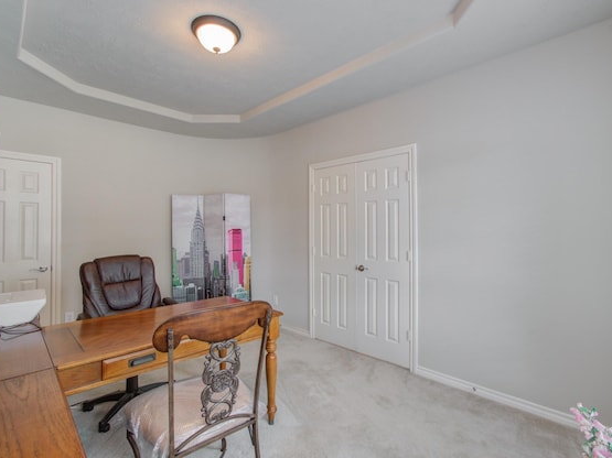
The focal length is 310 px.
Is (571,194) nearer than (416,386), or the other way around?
(571,194)

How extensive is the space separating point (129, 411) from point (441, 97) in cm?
306

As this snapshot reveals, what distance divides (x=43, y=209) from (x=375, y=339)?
3.64 meters

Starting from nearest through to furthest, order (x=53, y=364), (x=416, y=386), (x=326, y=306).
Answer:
(x=53, y=364) < (x=416, y=386) < (x=326, y=306)

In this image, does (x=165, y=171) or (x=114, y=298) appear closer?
(x=114, y=298)

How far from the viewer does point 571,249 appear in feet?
6.64

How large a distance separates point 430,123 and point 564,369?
2112 millimetres

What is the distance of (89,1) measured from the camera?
1942mm

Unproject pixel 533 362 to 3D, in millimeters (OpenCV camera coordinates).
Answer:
(1635, 961, 2172)

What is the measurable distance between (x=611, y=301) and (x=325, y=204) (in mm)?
2560

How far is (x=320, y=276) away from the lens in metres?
3.74

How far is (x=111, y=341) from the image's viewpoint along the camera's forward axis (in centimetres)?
165

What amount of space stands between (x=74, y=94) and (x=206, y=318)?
2.97 m

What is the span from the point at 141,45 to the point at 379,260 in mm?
2670

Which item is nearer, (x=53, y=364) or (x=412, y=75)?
(x=53, y=364)

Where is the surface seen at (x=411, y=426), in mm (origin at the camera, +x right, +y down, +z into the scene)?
(708, 1314, 2047)

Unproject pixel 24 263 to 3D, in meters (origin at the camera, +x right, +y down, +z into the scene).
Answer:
(-2.78, 0.34, 3.24)

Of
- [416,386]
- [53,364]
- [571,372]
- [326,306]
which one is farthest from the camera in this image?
[326,306]

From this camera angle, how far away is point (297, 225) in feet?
13.3

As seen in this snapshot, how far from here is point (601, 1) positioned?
173 cm

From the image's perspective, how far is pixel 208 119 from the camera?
379 cm

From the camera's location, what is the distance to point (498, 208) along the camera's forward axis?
7.65ft

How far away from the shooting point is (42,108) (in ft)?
10.9
